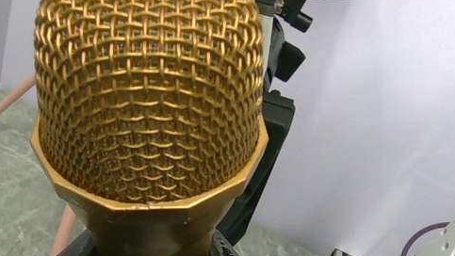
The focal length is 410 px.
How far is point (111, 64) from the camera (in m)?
0.08
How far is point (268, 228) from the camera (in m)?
0.70
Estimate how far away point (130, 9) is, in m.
0.08
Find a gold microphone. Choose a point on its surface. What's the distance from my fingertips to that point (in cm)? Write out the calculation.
Where the fingertips would meet: at (157, 235), depth ≈ 14.9 cm
Gold microphone: at (149, 137), depth ≈ 8.2 cm
Ahead = object depth − fingertip depth = 8.2 − 14.9 = -6.7 cm
Right of the fingertips ≈ 0.1 cm
Down from the fingertips ≈ -2.7 cm
Total distance = √(ahead² + right² + down²) = √((-6.7)² + 0.1² + (-2.7)²) = 7.2 cm
